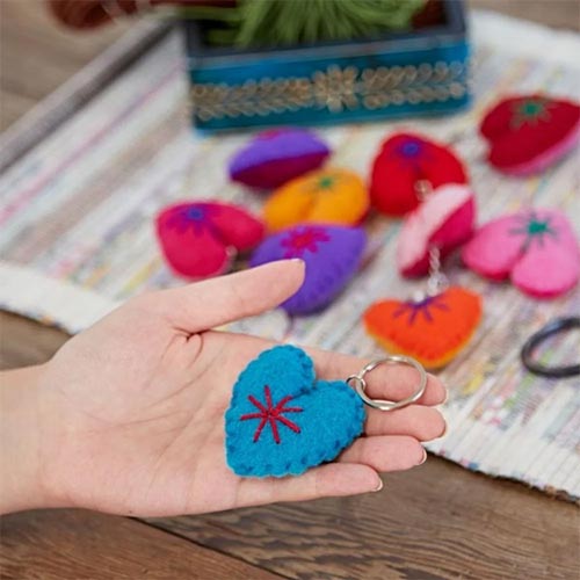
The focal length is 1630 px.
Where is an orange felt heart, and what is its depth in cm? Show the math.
Location: (426, 325)
Edge pixels: (367, 331), (479, 319)
Size in pixels = sqrt((479 - 367)^2 + (331 - 319)^2) = 113 px
True size: about 5.5 cm
Distance from the camera = focal length * true size / size in pixels = 1630 * 5.5 / 113 = 79.3 cm
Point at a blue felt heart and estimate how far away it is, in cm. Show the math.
Location: (288, 417)
Edge pixels: (225, 437), (356, 394)
Size in pixels = sqrt((356 - 225)^2 + (437 - 394)^2) = 138 px
True size: about 5.9 cm
Distance from the camera = focal length * true size / size in pixels = 1630 * 5.9 / 138 = 69.7 cm
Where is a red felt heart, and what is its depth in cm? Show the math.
Location: (205, 237)
Edge pixels: (159, 241), (263, 230)
Size in pixels = sqrt((263 - 159)^2 + (241 - 230)^2) = 105 px
True size: about 5.5 cm
Distance from the camera = focal length * true size / size in pixels = 1630 * 5.5 / 105 = 85.4 cm
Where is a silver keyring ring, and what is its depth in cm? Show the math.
Location: (389, 403)
Edge pixels: (348, 384), (426, 378)
Size in pixels = sqrt((426 - 348)^2 + (384 - 378)^2) = 78 px
True size: about 3.4 cm
Distance from the camera = focal length * true size / size in pixels = 1630 * 3.4 / 78 = 71.1 cm
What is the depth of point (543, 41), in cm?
99.7
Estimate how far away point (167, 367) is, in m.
0.731
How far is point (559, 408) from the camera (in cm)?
76.3
